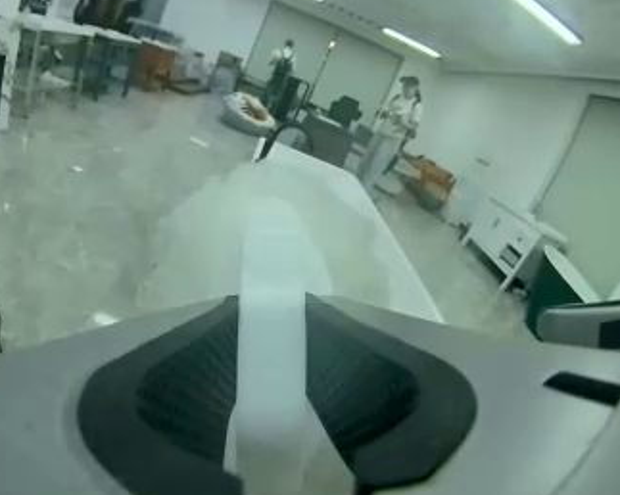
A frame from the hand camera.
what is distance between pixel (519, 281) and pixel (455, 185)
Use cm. ~196 centimetres
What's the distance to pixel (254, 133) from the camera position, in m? ~3.93 metres
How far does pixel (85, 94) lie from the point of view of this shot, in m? ~2.35 metres
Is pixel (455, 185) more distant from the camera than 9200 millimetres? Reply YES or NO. NO
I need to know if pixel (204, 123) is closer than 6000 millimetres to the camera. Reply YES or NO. YES
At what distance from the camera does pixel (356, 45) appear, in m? ~4.83 metres
